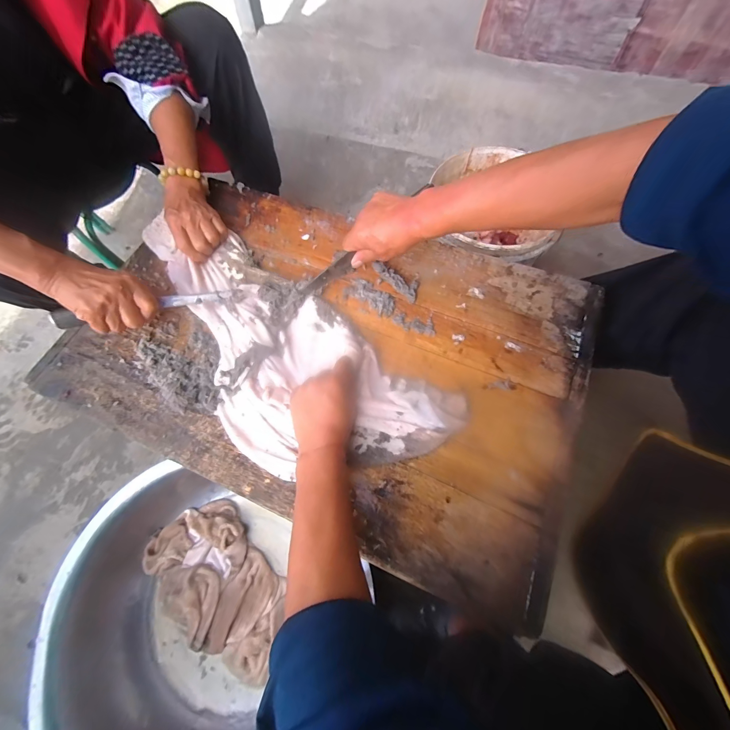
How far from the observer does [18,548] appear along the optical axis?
2.350 ft

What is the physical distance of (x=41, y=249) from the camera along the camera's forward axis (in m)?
0.429

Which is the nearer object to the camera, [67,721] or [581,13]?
[67,721]

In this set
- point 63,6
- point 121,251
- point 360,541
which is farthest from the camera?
point 121,251

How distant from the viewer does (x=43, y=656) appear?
52.8cm

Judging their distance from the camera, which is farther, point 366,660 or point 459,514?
point 459,514

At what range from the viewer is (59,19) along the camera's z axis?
50.4 centimetres

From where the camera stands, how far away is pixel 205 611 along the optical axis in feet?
2.020

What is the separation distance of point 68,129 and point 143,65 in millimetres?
269

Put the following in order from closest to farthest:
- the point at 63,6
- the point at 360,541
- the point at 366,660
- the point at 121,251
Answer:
the point at 366,660 → the point at 360,541 → the point at 63,6 → the point at 121,251

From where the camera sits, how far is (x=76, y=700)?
522mm

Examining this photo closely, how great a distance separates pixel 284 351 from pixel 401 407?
0.649 feet

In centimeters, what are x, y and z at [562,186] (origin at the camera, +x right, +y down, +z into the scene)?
(18.3, -16.6, 29.0)

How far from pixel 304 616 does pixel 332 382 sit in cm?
22.7

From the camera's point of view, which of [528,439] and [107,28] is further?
[107,28]

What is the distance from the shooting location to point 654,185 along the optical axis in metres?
0.248

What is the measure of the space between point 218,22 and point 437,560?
0.982 m

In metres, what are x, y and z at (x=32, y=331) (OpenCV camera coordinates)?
(-1.011, -0.103, 0.951)

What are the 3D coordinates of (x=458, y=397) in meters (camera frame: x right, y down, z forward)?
(0.129, 0.046, 0.432)

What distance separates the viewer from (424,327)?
494 mm

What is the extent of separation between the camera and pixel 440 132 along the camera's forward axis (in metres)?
1.167

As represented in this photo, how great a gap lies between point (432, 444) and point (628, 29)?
1737mm

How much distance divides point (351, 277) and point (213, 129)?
0.543m
